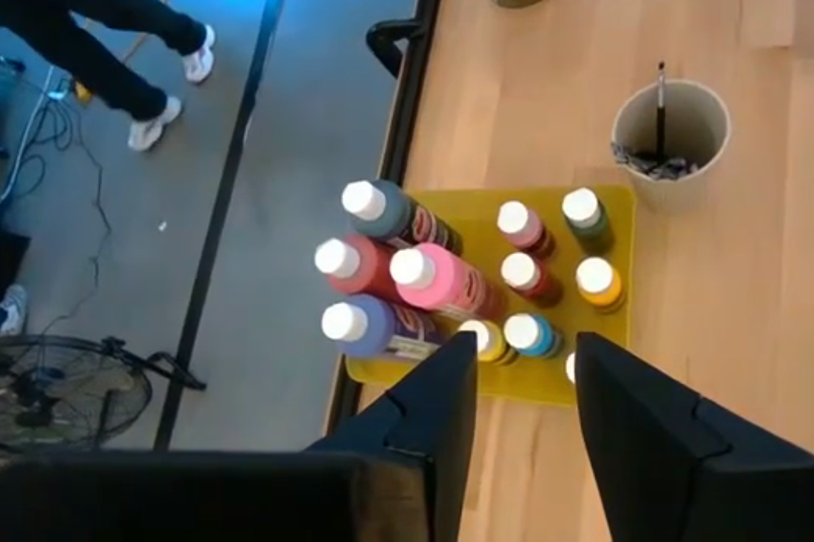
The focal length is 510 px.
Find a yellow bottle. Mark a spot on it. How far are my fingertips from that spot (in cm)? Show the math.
Where the fingertips would meet: pixel (524, 353), depth ≈ 11.0 cm
Yellow bottle: pixel (600, 281), depth ≈ 37.6 cm
Forward = object depth - fingertip depth = 37.6 - 11.0 = 26.6 cm
Right of the fingertips ≈ 8.1 cm
Down from the fingertips ≈ -0.7 cm
Straight-line distance = √(forward² + right² + down²) = √(26.6² + 8.1² + (-0.7)²) = 27.8 cm
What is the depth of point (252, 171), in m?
1.844
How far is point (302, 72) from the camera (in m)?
1.881
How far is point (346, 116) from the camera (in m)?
1.747
